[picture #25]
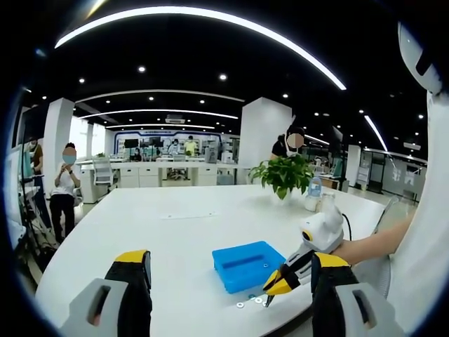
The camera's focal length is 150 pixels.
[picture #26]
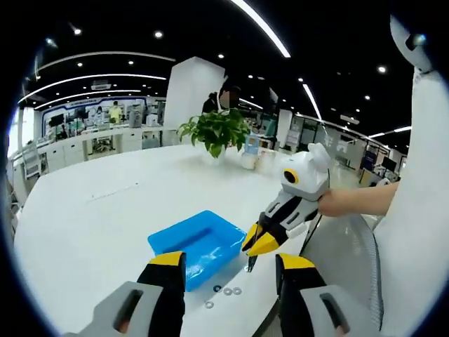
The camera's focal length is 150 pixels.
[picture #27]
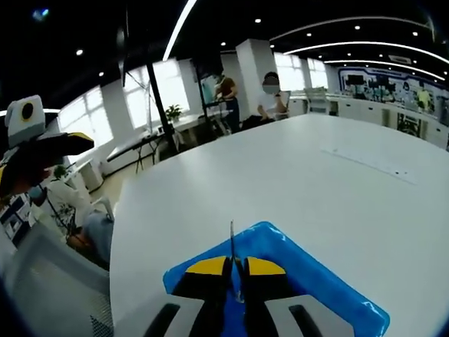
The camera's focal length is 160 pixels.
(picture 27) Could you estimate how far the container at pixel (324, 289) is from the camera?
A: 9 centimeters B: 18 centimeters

A

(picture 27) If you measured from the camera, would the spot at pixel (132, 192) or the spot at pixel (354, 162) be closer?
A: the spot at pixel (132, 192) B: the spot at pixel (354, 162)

B

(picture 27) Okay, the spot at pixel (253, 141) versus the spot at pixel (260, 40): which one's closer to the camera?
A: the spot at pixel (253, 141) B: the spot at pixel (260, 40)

A

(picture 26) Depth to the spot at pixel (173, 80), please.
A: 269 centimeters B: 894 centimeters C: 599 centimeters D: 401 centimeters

A

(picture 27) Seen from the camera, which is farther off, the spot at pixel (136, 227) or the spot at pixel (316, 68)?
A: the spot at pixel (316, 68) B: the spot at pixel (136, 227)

A

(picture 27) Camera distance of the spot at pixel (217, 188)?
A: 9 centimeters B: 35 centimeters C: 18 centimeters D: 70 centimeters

B

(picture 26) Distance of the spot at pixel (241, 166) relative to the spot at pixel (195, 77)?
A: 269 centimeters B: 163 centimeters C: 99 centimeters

A

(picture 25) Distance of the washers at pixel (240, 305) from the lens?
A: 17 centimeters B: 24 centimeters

B

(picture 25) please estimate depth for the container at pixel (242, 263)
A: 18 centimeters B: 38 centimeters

B

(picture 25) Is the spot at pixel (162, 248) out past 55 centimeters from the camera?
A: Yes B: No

B

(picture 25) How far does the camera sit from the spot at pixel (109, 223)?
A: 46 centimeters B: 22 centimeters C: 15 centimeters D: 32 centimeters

A

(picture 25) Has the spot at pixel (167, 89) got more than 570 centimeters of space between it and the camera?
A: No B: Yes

A

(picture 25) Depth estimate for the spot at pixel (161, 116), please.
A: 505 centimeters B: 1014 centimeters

A

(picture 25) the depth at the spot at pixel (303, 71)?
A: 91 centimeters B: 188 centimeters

B

